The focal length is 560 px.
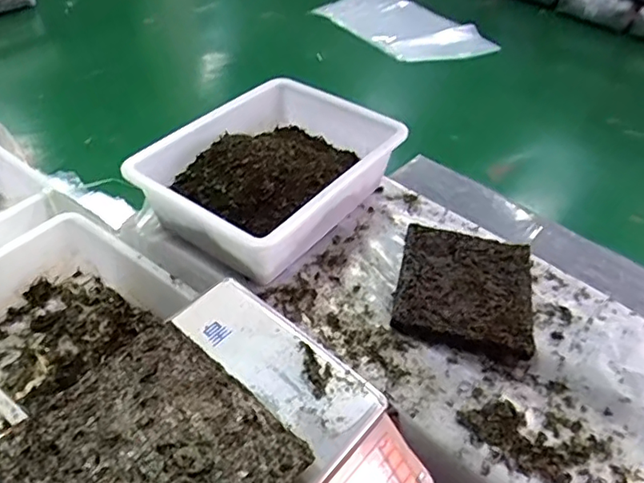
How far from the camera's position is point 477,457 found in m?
0.629

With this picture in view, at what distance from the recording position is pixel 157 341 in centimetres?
53.8

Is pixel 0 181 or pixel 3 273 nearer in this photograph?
pixel 3 273

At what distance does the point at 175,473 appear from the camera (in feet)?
1.491

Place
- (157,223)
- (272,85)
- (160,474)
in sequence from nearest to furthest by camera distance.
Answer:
(160,474) < (157,223) < (272,85)

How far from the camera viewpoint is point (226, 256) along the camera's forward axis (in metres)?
0.778

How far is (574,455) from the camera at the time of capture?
64.6cm

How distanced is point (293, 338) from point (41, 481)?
0.840 feet

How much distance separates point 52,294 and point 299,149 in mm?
468

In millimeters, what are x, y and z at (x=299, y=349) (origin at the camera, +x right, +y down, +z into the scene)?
(-23, 111, 578)

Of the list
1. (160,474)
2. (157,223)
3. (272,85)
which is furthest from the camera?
(272,85)

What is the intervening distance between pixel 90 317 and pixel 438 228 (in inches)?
22.31

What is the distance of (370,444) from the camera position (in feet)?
1.815

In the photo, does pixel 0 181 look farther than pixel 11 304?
Yes

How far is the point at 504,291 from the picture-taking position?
76.6 cm

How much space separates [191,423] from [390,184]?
22.63 inches

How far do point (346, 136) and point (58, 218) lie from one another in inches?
19.55

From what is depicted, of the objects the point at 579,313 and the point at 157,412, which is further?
the point at 579,313

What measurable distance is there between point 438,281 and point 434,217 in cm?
16.2

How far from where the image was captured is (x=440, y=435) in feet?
2.122

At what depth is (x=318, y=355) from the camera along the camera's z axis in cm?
58.0

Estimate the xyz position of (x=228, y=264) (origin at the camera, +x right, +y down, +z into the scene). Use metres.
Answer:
(-0.131, 0.032, 0.791)

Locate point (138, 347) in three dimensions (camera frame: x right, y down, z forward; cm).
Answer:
(-17.4, 10.0, 53.1)
